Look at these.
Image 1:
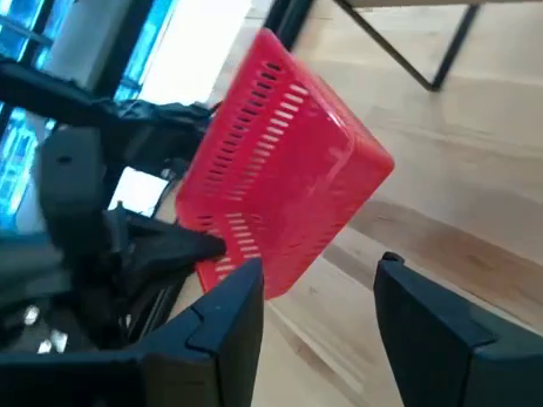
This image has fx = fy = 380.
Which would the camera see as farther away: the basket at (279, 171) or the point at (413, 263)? the point at (413, 263)
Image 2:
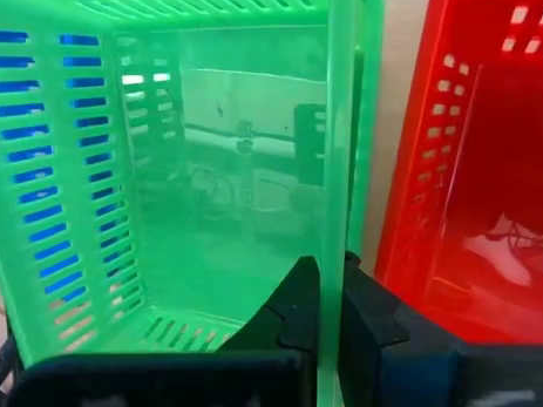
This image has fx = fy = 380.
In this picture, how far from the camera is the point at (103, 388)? 3.5 cm
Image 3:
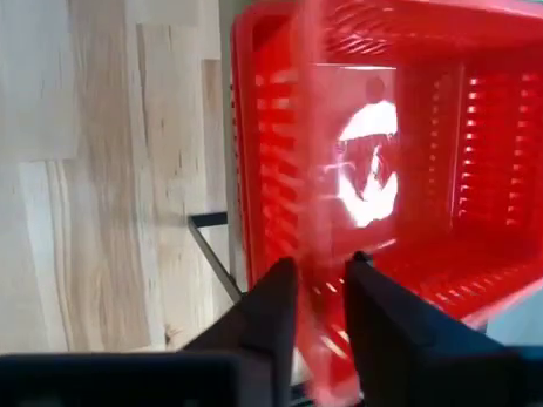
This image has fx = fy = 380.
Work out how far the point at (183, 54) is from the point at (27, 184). 15.3 cm
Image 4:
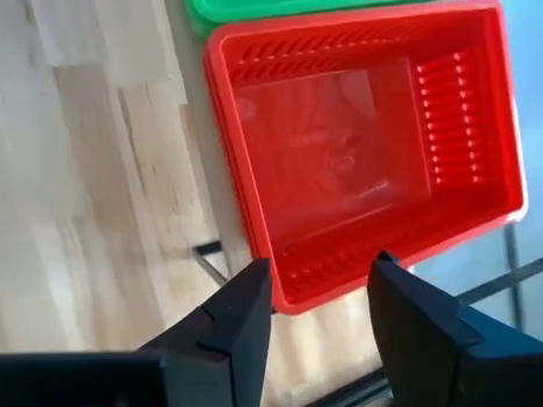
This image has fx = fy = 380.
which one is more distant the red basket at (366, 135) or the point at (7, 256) the point at (7, 256)
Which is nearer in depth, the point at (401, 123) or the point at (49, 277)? the point at (401, 123)
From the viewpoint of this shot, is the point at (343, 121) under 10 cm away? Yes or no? no
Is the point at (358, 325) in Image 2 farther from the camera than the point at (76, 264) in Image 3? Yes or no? no
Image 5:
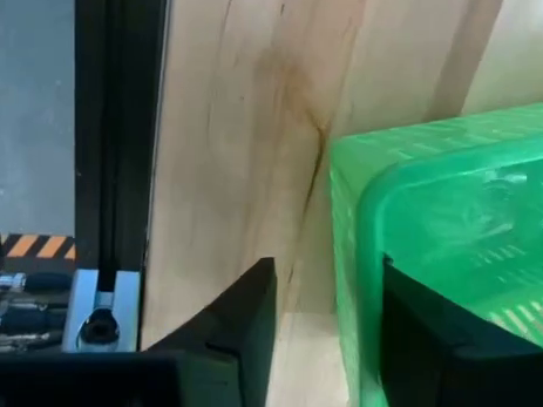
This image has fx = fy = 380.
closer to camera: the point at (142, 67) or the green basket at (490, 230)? the point at (142, 67)
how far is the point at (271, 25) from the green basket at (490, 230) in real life 11.2 cm
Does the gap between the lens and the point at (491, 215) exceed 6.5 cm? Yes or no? yes
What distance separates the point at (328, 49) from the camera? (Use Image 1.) 50.9 cm
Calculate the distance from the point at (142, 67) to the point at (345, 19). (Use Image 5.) 5.7 cm
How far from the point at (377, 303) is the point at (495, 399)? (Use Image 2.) 4.0 cm
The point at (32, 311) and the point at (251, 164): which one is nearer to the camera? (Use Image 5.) the point at (251, 164)
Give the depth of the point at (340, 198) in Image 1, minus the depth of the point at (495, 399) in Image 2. 17.0 cm
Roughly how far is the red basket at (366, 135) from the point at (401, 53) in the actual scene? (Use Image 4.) 5.1 cm
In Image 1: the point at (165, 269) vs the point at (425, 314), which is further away the point at (165, 269)
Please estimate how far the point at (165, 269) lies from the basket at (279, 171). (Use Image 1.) 10.8 cm
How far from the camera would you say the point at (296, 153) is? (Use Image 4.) 21.5 cm
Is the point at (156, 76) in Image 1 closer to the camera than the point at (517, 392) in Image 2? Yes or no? no
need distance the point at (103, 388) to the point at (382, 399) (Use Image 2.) 4.4 cm
